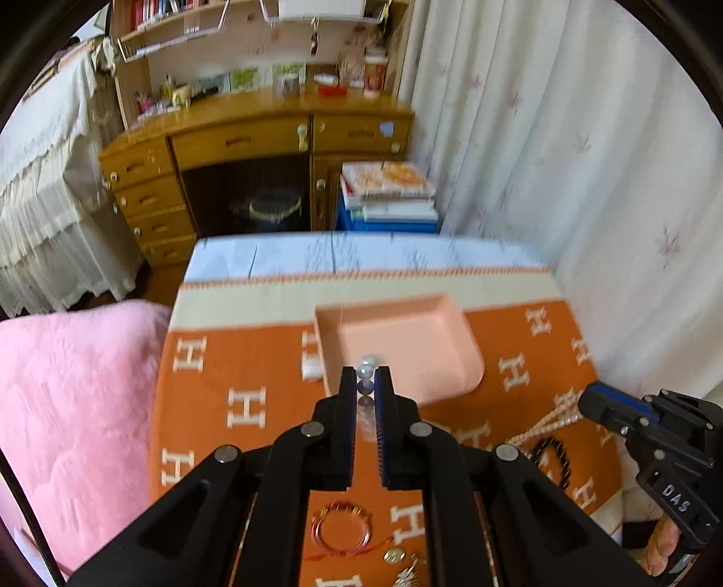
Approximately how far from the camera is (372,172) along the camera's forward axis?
2.557 feet

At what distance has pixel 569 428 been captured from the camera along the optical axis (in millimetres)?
292

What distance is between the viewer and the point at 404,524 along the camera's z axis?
226 millimetres

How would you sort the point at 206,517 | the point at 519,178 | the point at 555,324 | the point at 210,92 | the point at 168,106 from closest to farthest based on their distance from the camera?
the point at 206,517 → the point at 555,324 → the point at 519,178 → the point at 168,106 → the point at 210,92

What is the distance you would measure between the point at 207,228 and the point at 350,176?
72.5cm

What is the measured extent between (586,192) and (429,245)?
34.6cm

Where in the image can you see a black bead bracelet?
[553, 460]

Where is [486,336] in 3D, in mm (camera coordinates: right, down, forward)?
(182, 43, 370)

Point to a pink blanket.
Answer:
(76,398)

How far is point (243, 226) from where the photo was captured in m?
1.14

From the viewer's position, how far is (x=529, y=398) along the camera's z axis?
31.8 centimetres

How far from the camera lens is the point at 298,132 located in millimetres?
770

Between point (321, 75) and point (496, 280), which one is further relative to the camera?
point (321, 75)

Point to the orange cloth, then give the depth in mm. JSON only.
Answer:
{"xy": [270, 361], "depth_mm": 320}

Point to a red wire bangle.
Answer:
(341, 531)

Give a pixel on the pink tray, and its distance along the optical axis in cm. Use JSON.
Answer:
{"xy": [406, 334], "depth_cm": 35.9}

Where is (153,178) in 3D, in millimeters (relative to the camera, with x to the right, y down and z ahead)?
(-763, -473, 733)

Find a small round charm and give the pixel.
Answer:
(394, 555)

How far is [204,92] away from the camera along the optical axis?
82.2 cm

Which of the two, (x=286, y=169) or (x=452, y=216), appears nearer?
(x=452, y=216)

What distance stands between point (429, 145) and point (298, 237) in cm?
64.3

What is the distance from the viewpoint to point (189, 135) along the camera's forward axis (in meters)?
0.66

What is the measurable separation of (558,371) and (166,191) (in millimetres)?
1263
